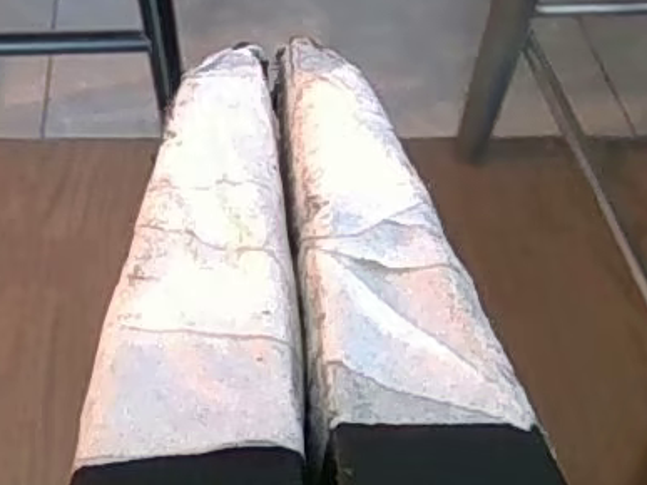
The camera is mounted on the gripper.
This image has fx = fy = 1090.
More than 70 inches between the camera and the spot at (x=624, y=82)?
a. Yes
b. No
b
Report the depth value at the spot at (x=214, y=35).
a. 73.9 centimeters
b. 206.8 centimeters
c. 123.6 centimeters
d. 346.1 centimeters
c
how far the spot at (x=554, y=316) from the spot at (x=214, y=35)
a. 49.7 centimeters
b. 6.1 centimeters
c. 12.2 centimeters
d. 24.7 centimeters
a
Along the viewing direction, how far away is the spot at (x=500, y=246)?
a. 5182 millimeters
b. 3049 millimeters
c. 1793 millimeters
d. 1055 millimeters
d
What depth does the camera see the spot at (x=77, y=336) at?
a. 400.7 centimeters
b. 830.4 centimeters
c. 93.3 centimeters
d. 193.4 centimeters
c
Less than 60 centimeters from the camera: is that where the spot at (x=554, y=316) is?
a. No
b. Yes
a
